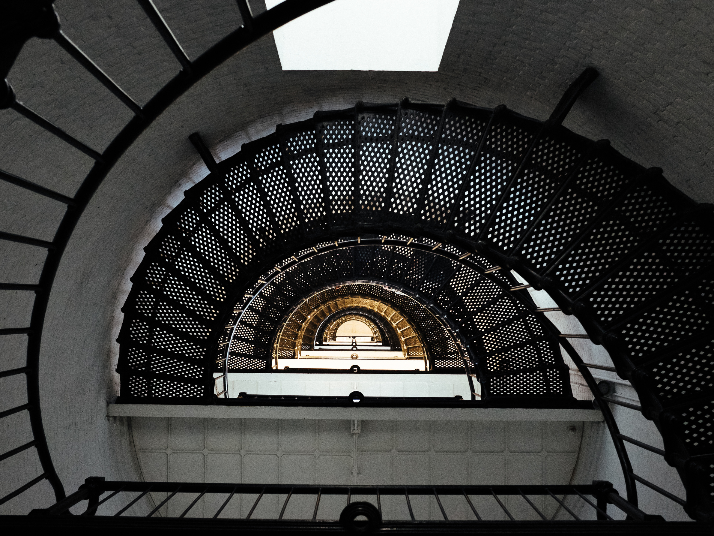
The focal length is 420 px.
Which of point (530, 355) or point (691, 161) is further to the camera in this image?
point (530, 355)

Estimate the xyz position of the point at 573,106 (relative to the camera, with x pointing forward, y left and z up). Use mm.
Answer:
(2863, -1482, 1100)

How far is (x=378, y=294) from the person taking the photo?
34.0 feet

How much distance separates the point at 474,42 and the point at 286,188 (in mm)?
1797

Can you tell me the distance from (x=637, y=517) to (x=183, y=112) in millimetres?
3649

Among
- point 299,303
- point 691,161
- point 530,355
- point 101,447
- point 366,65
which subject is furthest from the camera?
point 299,303

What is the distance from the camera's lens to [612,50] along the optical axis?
7.60 ft

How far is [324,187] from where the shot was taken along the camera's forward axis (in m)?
3.50

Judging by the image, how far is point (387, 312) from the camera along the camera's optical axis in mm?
13106

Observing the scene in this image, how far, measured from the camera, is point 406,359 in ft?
25.5

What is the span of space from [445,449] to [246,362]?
14.4ft

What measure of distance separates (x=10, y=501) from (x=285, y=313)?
535cm

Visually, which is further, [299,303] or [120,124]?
[299,303]

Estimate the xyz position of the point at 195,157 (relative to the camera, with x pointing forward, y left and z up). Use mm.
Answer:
(3714, 1440, 982)

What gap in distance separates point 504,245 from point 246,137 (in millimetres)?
2437

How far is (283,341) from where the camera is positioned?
10.5 m

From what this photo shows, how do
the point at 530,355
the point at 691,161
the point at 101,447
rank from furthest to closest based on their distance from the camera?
the point at 530,355, the point at 101,447, the point at 691,161

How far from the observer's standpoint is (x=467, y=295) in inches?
200

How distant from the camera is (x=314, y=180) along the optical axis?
353 centimetres

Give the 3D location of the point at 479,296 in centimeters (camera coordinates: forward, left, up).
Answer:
(492, -144, -34)

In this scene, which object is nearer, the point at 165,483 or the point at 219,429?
the point at 165,483

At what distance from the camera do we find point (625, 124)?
2.62m

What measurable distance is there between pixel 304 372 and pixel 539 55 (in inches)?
173
